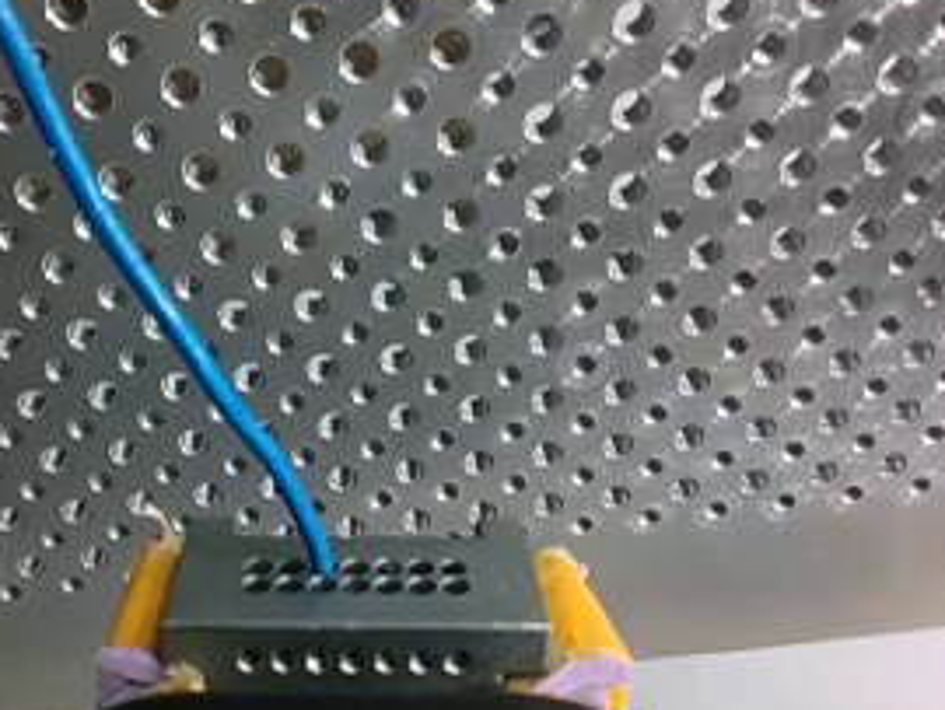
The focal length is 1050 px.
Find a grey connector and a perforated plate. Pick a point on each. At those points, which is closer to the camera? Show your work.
Grey connector: pixel (351, 592), depth: about 11.0 cm
Perforated plate: pixel (680, 292), depth: about 27.2 cm
Comparison: 11.0 < 27.2
Closer to the camera: grey connector
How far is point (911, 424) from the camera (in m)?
0.30
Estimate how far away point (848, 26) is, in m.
0.23
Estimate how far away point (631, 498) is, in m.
0.32
